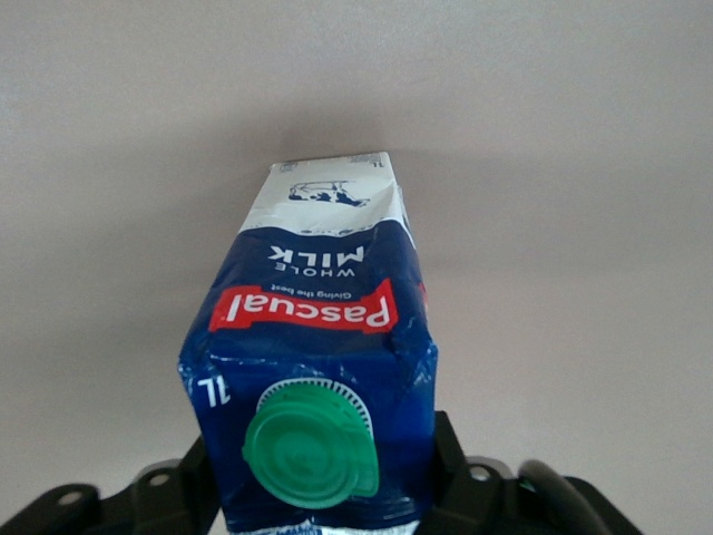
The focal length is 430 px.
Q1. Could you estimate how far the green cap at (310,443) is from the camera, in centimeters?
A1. 10.5

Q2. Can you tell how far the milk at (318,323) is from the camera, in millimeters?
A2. 116

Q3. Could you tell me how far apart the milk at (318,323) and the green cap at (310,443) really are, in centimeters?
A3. 3.0

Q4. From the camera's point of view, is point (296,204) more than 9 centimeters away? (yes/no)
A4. yes

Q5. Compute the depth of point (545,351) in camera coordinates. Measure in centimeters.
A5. 34.3

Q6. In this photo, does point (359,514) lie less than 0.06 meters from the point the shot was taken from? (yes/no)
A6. no

